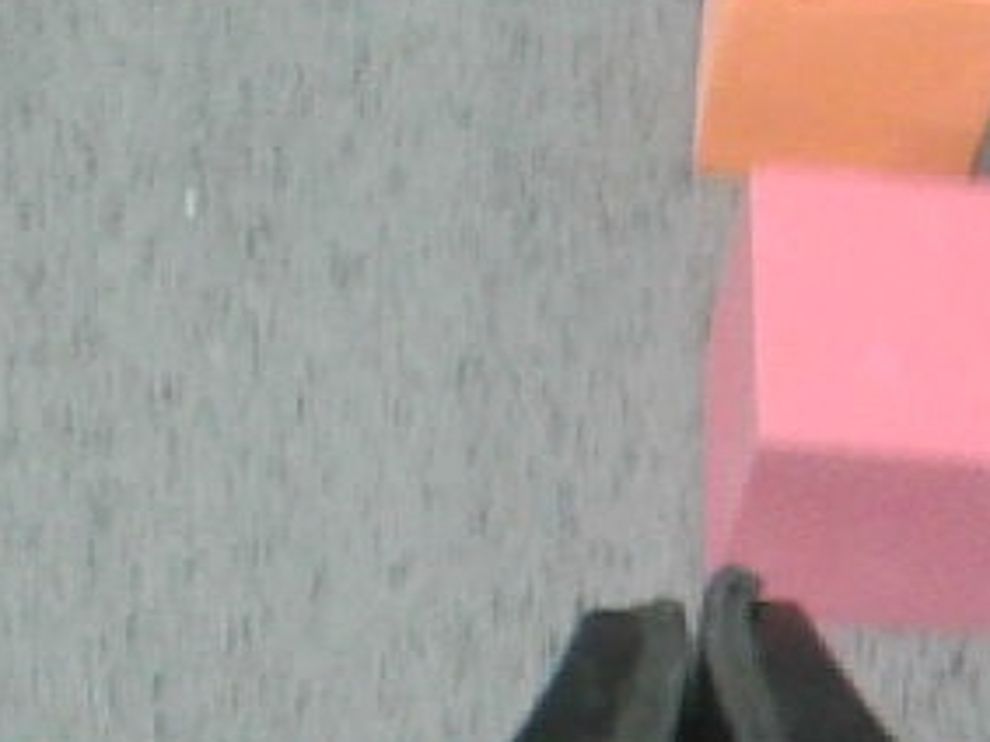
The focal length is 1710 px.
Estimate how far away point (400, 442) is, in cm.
32.6
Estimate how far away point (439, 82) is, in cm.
38.5
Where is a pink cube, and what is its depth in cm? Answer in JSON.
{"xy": [914, 414], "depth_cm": 27.0}
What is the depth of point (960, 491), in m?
0.273
